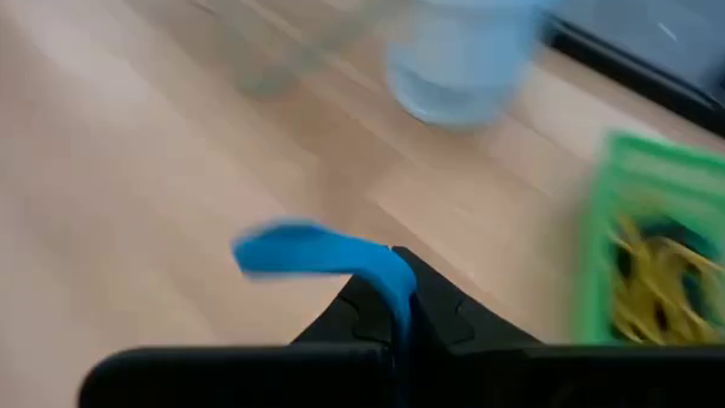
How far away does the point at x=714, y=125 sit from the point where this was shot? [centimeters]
about 32.3 centimeters
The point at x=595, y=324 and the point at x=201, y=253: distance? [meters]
about 0.250 meters
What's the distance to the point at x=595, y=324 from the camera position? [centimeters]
about 21.1 centimeters
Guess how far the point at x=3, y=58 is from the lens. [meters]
about 0.361 meters
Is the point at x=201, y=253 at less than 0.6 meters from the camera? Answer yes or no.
yes
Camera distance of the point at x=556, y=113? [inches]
about 13.3 inches
